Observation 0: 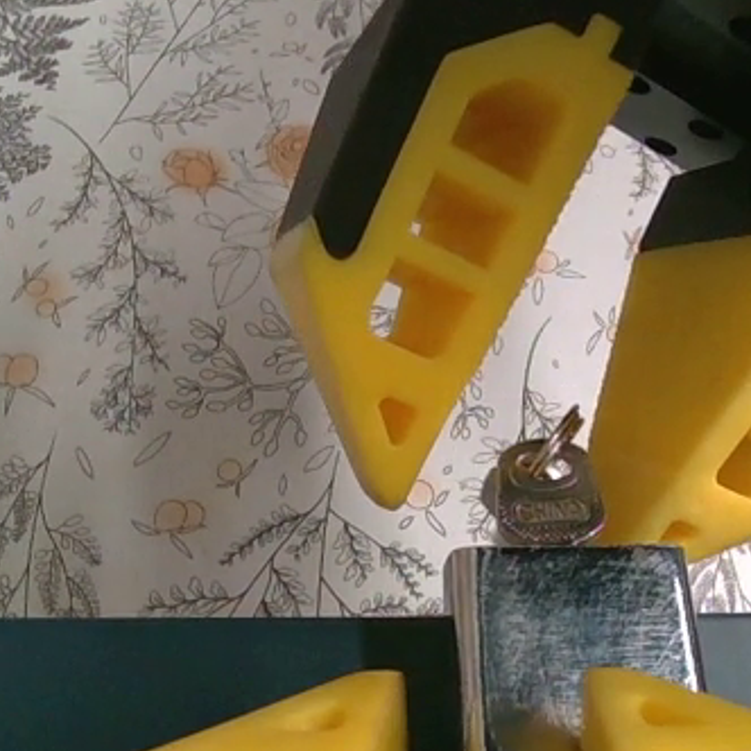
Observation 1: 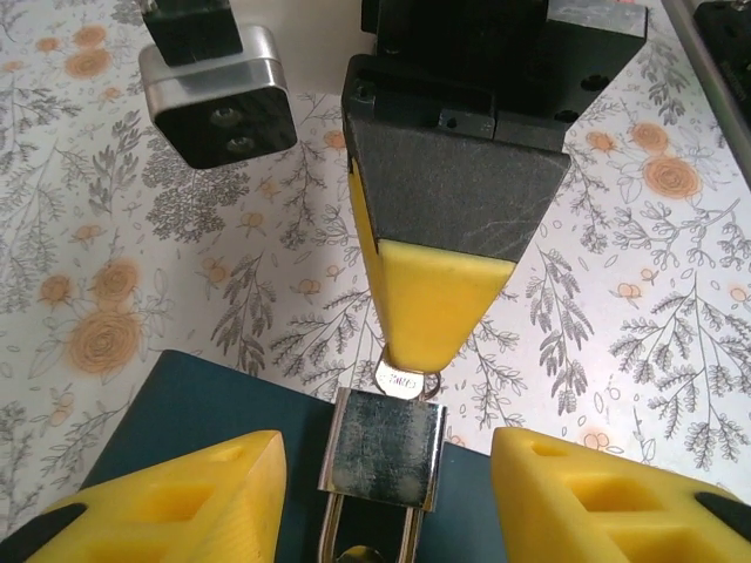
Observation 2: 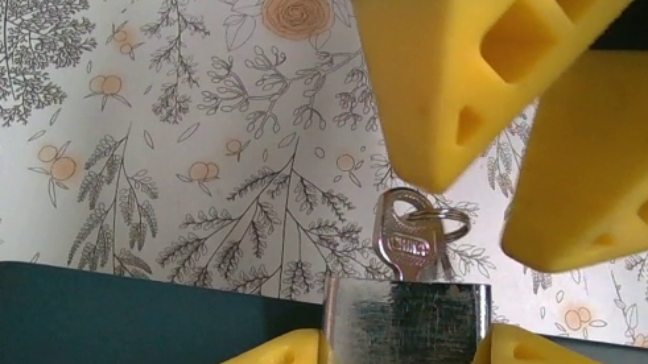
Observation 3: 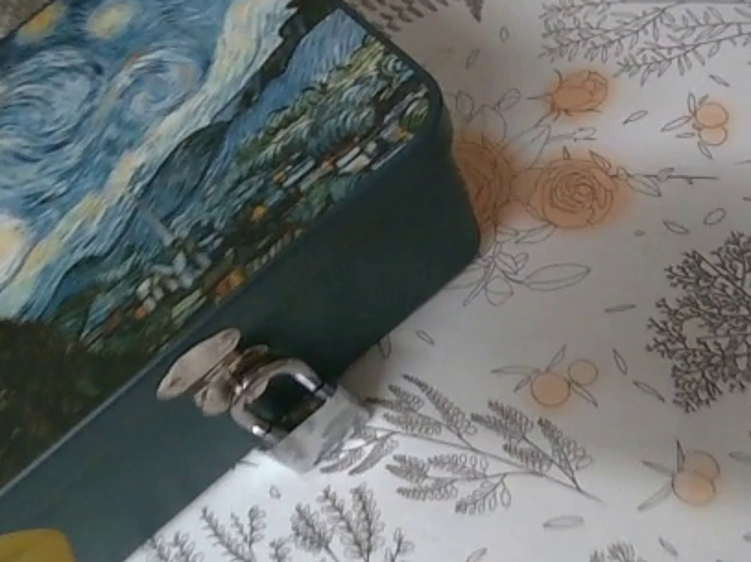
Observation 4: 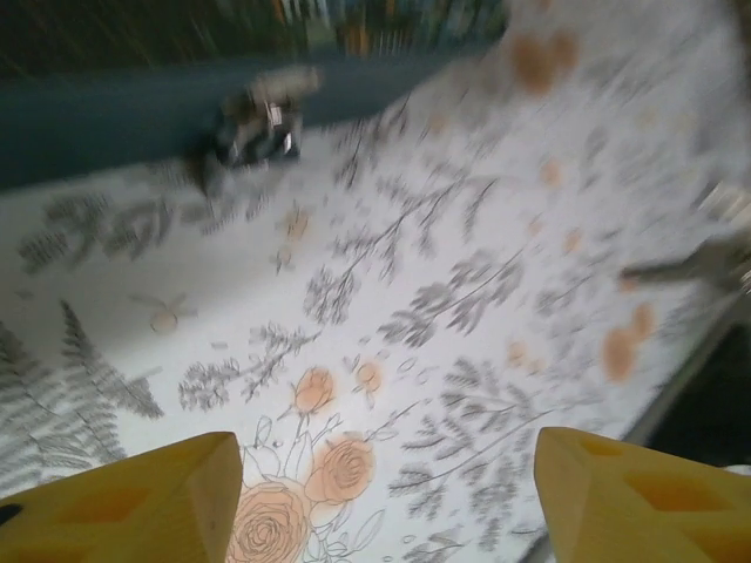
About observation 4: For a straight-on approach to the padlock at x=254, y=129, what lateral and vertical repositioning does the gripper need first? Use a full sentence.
Before approaching the padlock at x=254, y=129, the arm must first move 4.1 centimeters left and 5.3 centimeters up.
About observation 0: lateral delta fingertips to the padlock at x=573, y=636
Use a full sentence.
For the fingers to line up with the padlock at x=573, y=636, the hand should shift 0.9 centimeters right.
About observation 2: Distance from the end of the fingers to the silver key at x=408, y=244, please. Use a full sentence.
Measured from the fingertips, the silver key at x=408, y=244 is 2.0 centimeters away.
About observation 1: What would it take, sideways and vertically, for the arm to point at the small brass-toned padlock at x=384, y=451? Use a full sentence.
The lateral and vertical move bringing the gripper in line with the small brass-toned padlock at x=384, y=451 is 0.1 centimeters left and 1.9 centimeters down.
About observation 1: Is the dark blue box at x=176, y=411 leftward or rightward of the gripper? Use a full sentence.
Horizontally, the dark blue box at x=176, y=411 is offset from the gripper to the left.
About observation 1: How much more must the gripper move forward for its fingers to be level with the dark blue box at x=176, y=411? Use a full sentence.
Moving straight along its axis, the tool tip reaches the level of the dark blue box at x=176, y=411 after 3.6 centimeters.
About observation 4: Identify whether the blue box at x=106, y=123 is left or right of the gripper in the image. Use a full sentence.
The blue box at x=106, y=123 is positioned to the gripper's left.
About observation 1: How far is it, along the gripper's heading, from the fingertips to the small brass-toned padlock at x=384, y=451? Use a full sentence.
The gripper's remaining advance to be level with the small brass-toned padlock at x=384, y=451 is 1.8 centimeters.
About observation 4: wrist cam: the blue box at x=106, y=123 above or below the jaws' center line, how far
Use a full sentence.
On the wrist cam picture, the blue box at x=106, y=123 is away from where the fingers aim, vertically, by 5.9 centimeters up.
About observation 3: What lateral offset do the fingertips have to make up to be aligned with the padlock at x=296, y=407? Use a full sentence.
Measured left/right from the fingertips, the padlock at x=296, y=407 sits 3.5 centimeters left.
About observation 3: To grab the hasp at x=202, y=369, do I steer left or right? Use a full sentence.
For alignment with the hasp at x=202, y=369, the direction of travel is left.
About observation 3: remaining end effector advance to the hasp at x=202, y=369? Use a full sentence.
The fingertips would draw even with the hasp at x=202, y=369 after a forward move of 7.9 centimeters.
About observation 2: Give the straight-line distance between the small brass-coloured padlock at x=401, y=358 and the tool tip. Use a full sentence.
Measured from the fingertips, the small brass-coloured padlock at x=401, y=358 is 1.1 centimeters away.
